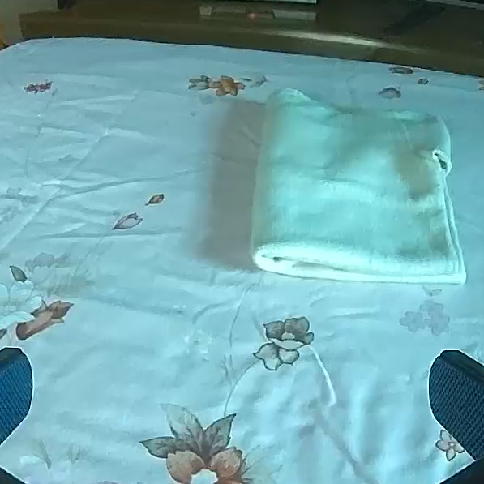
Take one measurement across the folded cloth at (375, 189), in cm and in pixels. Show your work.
Actual size ~ 18.2 cm
Endpoints: (255, 180), (449, 196)
Size in pixels = sqrt((449 - 255)**2 + (196 - 180)**2) = 195 px
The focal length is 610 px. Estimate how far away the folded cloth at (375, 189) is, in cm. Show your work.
Depth = focal length * actual size / size in pixels = 610 * 18.2 / 195 = 56.9 cm
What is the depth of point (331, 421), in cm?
39.4
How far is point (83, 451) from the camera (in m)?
0.373
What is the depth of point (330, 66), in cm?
85.4
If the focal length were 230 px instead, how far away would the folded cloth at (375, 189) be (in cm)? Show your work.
Depth = focal length * actual size / size in pixels = 230 * 18.2 / 195 = 21.5 cm
